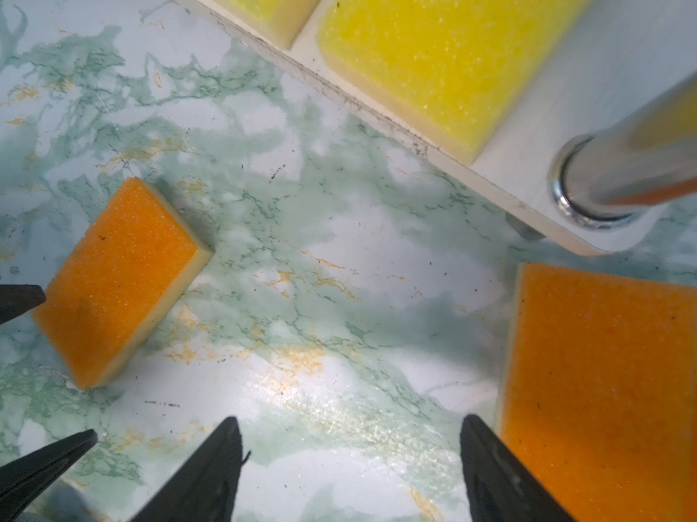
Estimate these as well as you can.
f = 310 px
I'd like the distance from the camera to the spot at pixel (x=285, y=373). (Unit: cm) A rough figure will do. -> ~19 cm
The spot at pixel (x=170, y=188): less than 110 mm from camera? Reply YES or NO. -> NO
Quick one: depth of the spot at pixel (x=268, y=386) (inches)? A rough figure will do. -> ~8 in
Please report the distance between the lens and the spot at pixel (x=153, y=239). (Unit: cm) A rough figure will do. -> ~20 cm
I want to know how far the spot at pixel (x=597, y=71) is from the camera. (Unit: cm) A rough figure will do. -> ~10 cm
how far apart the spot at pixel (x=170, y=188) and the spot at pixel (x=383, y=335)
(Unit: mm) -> ~174 mm
